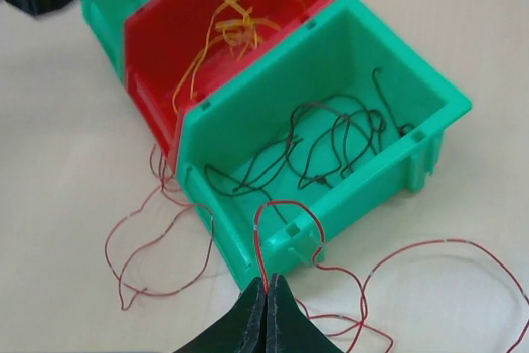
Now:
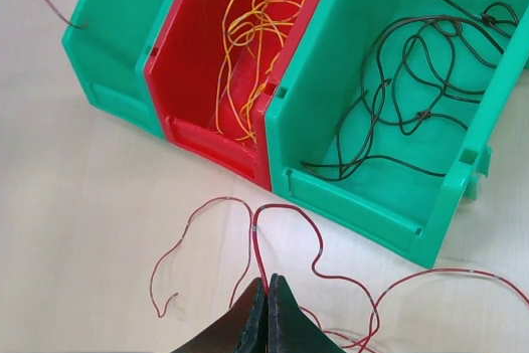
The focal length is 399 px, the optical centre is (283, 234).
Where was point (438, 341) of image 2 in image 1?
[425, 320]
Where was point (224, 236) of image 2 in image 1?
hidden
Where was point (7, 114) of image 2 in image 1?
out of view
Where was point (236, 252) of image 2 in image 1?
hidden
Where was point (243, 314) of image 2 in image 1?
on the gripper
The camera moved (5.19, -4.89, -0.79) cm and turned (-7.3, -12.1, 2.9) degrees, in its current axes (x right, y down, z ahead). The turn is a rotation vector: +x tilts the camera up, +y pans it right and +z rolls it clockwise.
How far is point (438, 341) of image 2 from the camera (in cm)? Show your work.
Match in image 1: (425, 320)
Lens distortion: small
With the camera's turn undone = (425, 320) rotated by (7.3, 12.1, -2.9) degrees = (529, 264)
Shift in x = 529 − 438 = 91 px
Pixels from centre = 529 − 283 = 246 px
Depth = (focal length × move right − pixels from centre × move ahead) ÷ shift = (399 × 5.19 − 246 × (-0.79)) ÷ 91 = (2070.81 − (-194.34)) ÷ 91 = 2265.15 ÷ 91 = 24.9 cm
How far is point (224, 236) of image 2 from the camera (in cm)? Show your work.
Match in image 1: hidden, so can't triangulate
Estimated depth ≈ 33.7 cm
